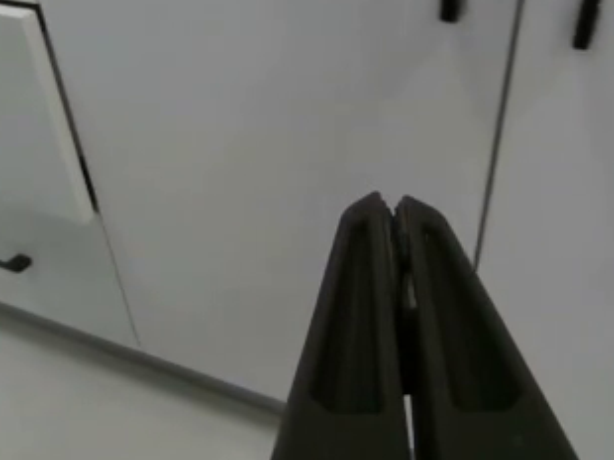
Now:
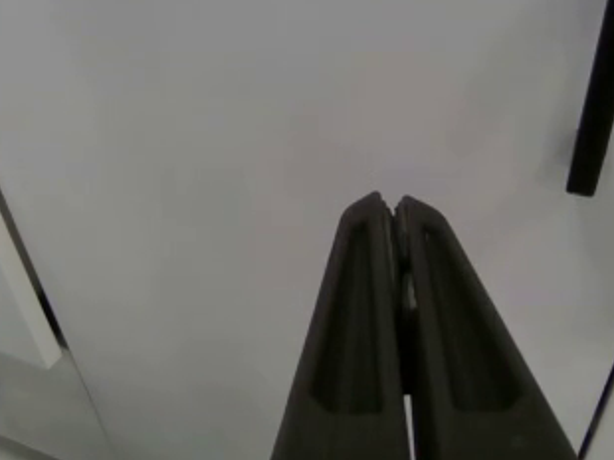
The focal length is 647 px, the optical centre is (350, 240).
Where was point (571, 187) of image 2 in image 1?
[443, 17]
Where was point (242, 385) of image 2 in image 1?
[235, 221]
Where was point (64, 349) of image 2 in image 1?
[95, 210]
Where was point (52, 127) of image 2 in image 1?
[105, 9]
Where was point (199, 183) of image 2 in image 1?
[209, 45]
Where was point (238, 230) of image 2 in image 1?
[236, 81]
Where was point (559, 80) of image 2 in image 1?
out of view
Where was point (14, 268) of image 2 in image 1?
[65, 132]
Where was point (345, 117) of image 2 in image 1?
out of view
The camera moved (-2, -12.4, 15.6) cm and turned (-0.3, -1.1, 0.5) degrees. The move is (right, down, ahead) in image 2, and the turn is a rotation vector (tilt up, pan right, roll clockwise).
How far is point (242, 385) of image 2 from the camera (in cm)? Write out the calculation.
Same point in image 1: (235, 221)
Lens distortion: small
Corrected for the turn = (235, 221) rotated by (0.3, 1.1, -0.5) degrees = (248, 219)
Disparity in y = 219 - 385 = -166 px
Pixels from centre = 219 - 240 = -21 px
Depth = (focal length · move down - pixels from centre · move ahead) / disparity = (647 · (-12.4) - (-21) · 15.6) / (-166) = (-8022.8 - (-327.6)) / (-166) = -7695.2 / (-166) = 46.4 cm
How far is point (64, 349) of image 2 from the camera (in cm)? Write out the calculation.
Same point in image 1: (95, 210)
Lens distortion: small
Corrected for the turn = (95, 210) rotated by (0.3, 1.1, -0.5) degrees = (109, 209)
Disparity in y = 209 - 349 = -140 px
Pixels from centre = 209 - 240 = -31 px
Depth = (focal length · move down - pixels from centre · move ahead) / disparity = (647 · (-12.4) - (-31) · 15.6) / (-140) = (-8022.8 - (-483.6)) / (-140) = -7539.2 / (-140) = 53.9 cm
